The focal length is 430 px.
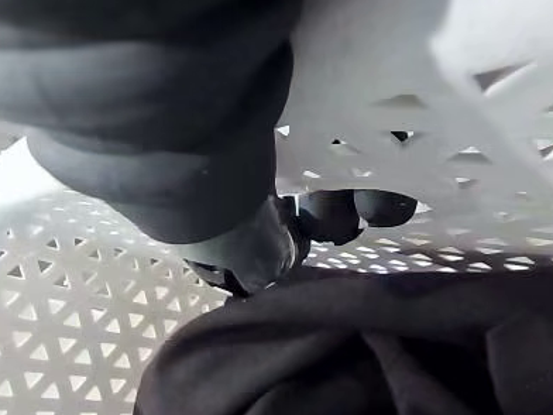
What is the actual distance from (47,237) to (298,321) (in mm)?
113

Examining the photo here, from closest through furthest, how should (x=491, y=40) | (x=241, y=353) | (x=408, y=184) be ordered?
(x=491, y=40)
(x=408, y=184)
(x=241, y=353)

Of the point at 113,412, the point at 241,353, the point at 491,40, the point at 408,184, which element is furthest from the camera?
the point at 113,412

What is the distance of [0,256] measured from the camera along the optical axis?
18.5cm

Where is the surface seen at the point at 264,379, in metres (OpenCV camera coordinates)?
(-0.004, 0.059, 0.148)

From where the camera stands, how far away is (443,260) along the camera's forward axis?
136 millimetres

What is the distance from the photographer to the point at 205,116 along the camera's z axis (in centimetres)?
6.2

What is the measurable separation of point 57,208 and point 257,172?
12.6 cm

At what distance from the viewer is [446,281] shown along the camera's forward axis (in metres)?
0.139

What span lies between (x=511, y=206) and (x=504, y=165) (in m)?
0.022

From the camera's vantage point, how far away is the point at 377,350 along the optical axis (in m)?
0.138

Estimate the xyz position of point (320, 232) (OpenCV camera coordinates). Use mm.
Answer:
(13, 7, 121)

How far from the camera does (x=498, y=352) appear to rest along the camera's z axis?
0.125 metres

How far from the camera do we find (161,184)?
7.2cm

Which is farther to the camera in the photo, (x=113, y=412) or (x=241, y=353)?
(x=113, y=412)

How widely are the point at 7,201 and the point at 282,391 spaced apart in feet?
0.417

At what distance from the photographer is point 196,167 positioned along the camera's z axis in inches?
2.77

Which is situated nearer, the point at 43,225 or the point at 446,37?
the point at 446,37

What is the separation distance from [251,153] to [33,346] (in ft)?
0.552

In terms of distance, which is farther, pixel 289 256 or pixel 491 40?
pixel 289 256

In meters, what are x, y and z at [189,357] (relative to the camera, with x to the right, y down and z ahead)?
(-0.032, 0.057, 0.169)

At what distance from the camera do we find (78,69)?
0.175ft
